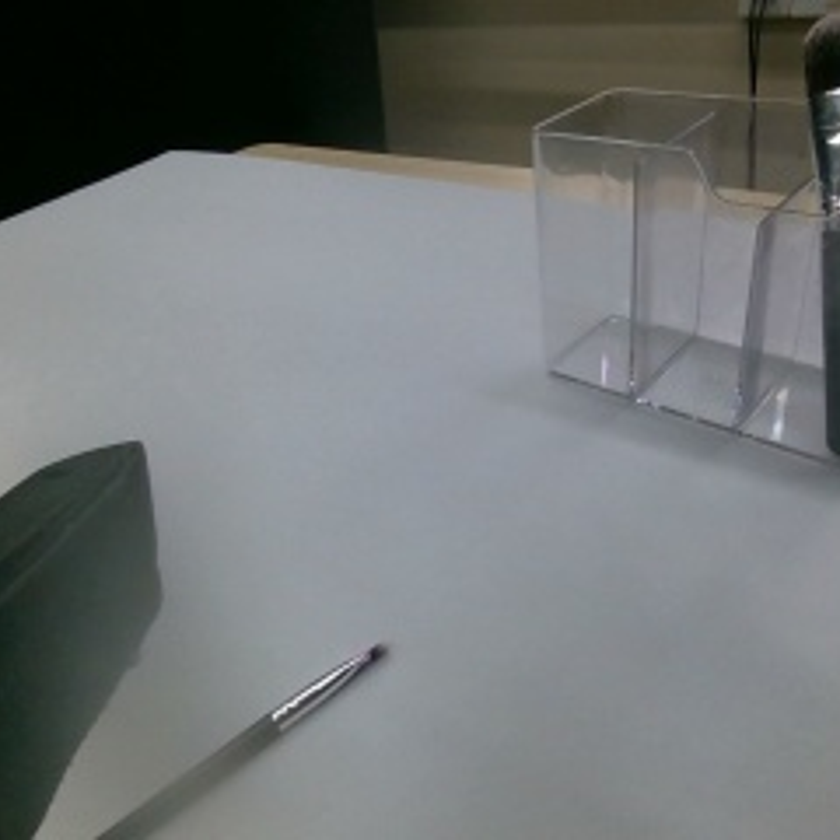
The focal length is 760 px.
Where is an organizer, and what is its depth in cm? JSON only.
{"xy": [680, 222], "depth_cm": 24.1}
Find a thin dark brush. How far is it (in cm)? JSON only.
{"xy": [838, 43], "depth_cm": 24.0}
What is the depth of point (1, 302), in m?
0.45
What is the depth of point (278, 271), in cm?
43.6
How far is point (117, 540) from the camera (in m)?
0.08
